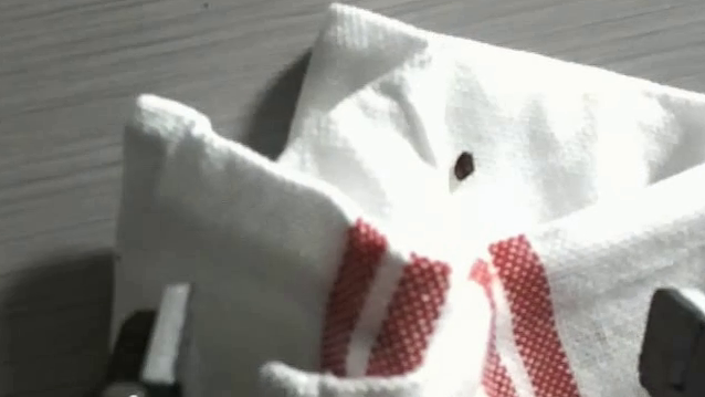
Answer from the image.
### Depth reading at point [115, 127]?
The depth of point [115, 127] is 8.4 inches.

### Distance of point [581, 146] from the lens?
Measured from the camera, point [581, 146] is 8.3 inches away.

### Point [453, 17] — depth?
By my estimate, point [453, 17] is 8.7 inches from the camera.

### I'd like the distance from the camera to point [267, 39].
The depth of point [267, 39] is 8.5 inches.

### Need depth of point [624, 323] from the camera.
Measured from the camera, point [624, 323] is 8.0 inches away.

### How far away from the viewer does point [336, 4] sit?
Point [336, 4] is at a depth of 8.2 inches.

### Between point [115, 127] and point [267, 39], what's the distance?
The distance from point [115, 127] to point [267, 39] is 1.9 inches.

